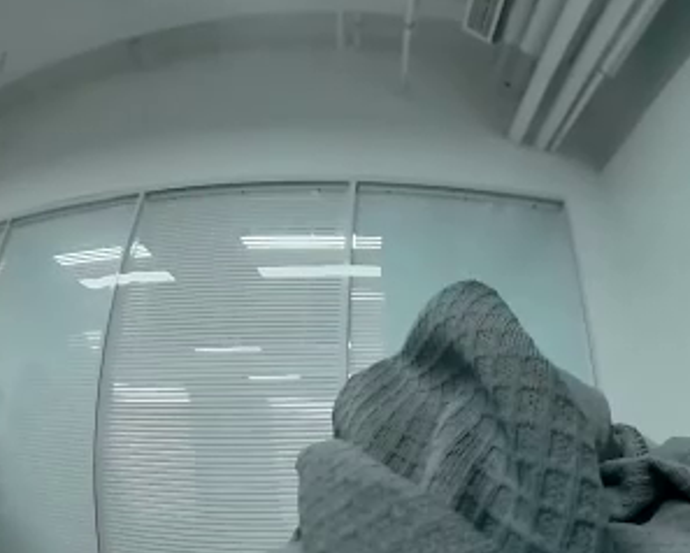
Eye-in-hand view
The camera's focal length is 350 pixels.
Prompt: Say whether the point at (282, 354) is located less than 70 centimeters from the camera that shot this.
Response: no

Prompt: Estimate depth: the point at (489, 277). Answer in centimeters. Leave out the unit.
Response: 145.5

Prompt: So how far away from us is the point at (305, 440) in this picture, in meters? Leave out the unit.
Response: 1.265

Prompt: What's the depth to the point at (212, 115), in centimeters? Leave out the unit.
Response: 205.5

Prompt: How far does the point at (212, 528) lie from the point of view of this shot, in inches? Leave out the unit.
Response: 46.0

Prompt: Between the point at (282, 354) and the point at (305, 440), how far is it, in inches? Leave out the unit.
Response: 13.4

